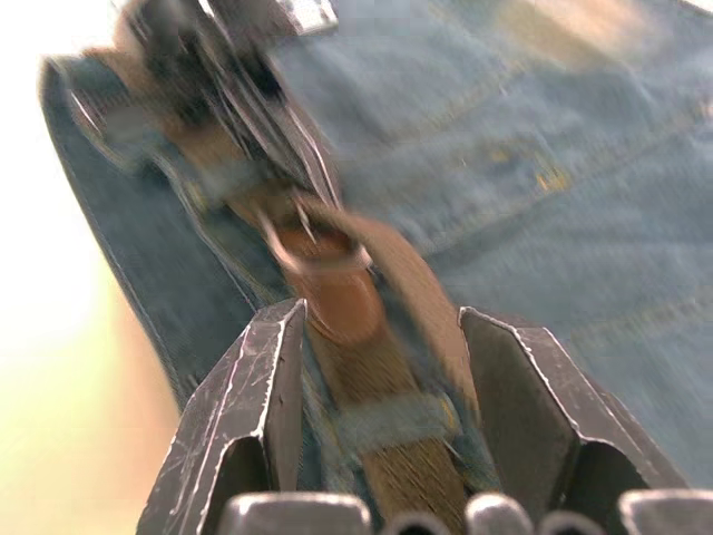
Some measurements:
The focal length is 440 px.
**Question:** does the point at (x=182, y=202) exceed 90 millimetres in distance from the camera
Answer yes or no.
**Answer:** yes

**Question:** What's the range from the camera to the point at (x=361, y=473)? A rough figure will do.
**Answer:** 140 millimetres

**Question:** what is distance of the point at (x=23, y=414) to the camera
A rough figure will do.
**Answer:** 175 millimetres

